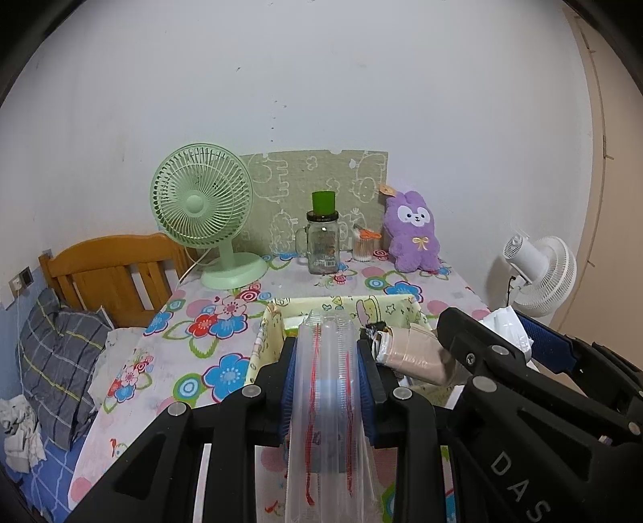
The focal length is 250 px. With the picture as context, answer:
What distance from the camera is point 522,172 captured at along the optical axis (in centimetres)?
59.5

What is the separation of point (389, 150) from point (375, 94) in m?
0.16

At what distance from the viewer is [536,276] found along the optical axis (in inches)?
22.56

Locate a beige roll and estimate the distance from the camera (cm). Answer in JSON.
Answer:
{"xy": [410, 354], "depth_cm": 10.3}

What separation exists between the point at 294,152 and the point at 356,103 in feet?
0.69

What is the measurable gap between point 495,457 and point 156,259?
2.719 feet

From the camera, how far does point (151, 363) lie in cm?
32.5

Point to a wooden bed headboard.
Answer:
[109,270]

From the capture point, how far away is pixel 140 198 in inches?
22.40

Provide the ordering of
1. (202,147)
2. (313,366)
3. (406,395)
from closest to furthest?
(406,395), (313,366), (202,147)

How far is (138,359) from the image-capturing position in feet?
1.08

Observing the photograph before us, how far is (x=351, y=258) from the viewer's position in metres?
0.66

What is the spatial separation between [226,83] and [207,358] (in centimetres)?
64.7

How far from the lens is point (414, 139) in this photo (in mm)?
561

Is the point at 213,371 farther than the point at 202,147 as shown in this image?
No

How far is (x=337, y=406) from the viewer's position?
88 mm

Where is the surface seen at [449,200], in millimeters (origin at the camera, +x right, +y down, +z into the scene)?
(374, -240, 648)

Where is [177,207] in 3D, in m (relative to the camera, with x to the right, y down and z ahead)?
(-0.277, -0.138, 0.392)

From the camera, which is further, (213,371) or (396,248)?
(396,248)
